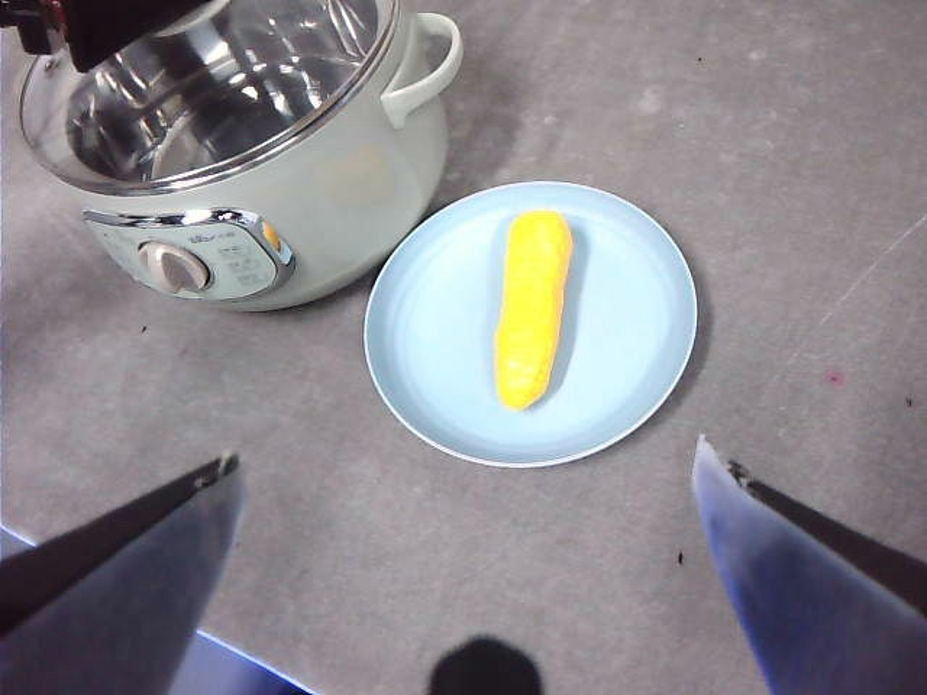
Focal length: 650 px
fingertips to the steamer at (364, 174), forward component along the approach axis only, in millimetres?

272 millimetres.

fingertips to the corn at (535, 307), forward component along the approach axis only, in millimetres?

242 millimetres.

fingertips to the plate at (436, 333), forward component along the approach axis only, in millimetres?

275 millimetres.

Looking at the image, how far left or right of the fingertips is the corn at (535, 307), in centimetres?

4 centimetres right.

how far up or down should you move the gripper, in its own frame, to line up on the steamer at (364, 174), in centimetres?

3 centimetres up.

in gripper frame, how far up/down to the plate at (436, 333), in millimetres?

71 millimetres down.

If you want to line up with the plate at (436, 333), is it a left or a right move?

Left.

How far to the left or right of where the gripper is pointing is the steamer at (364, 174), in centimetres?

6 centimetres left.

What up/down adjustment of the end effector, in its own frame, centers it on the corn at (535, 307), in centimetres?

4 centimetres down.

